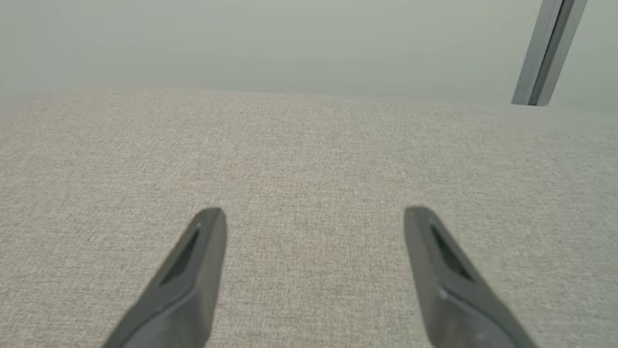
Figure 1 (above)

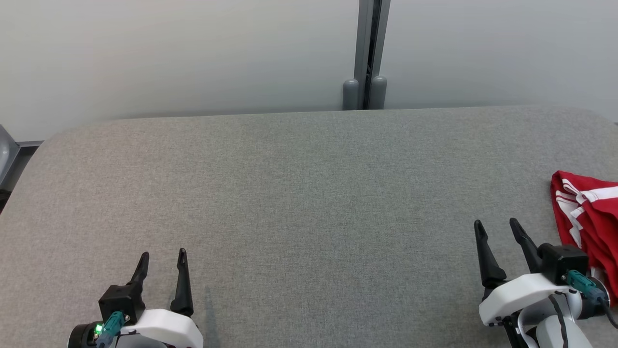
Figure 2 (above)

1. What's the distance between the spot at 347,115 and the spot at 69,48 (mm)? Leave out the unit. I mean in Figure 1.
514
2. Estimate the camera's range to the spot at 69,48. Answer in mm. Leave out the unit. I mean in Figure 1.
696
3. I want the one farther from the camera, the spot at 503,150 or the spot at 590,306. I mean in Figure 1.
spot at 503,150
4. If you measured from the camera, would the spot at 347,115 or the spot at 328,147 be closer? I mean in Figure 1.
spot at 328,147
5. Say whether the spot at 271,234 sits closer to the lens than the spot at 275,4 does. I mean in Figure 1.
Yes
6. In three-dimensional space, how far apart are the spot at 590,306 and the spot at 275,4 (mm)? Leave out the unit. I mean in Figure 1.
565
